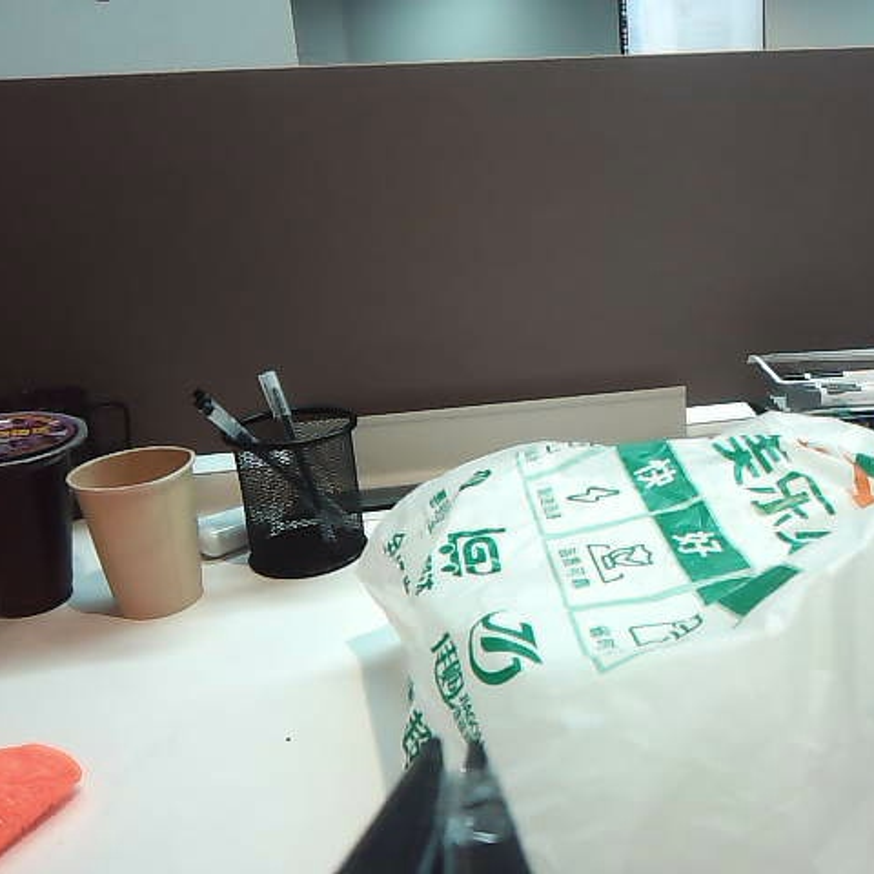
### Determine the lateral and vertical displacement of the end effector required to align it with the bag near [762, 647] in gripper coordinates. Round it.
0.07 meters right, 0.07 meters down

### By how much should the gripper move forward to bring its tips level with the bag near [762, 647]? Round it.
around 0.10 meters

